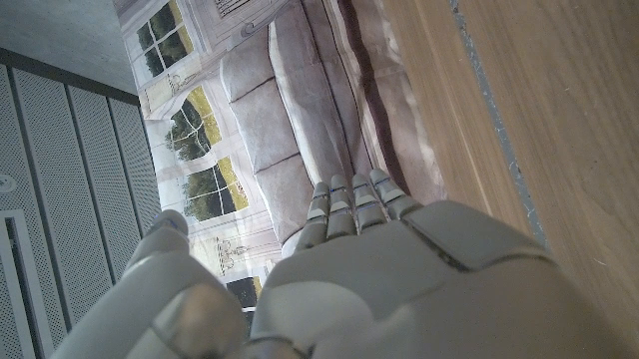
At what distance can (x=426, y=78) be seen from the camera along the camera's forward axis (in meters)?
0.439

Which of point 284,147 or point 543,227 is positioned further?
point 284,147

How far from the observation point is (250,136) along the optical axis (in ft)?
1.980

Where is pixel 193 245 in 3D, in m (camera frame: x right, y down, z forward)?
(-0.382, 0.177, 0.704)

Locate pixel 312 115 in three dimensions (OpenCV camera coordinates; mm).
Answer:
(-6, -157, 549)

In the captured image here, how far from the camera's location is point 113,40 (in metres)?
1.142

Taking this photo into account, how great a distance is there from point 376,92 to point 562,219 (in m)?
0.419

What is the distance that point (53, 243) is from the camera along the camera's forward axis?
3.177 ft

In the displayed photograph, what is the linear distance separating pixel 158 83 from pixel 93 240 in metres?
0.854

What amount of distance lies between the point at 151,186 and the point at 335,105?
4.593 feet

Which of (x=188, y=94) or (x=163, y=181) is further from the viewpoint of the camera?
(x=163, y=181)

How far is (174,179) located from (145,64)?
0.379 metres

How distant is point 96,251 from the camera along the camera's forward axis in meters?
1.084

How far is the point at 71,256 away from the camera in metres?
1.003

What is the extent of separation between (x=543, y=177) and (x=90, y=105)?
1847 millimetres

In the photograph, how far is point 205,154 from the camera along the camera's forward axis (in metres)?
0.718

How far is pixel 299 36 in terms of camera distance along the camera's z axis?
1.815 ft

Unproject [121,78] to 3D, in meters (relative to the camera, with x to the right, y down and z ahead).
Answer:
(-1.183, -0.599, 1.369)

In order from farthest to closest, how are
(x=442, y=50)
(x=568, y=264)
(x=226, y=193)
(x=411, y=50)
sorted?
1. (x=226, y=193)
2. (x=411, y=50)
3. (x=442, y=50)
4. (x=568, y=264)

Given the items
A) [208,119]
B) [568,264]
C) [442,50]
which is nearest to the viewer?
[568,264]

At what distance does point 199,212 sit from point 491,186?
2.411 feet

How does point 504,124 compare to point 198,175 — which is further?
point 198,175

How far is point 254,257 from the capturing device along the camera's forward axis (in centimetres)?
65.8
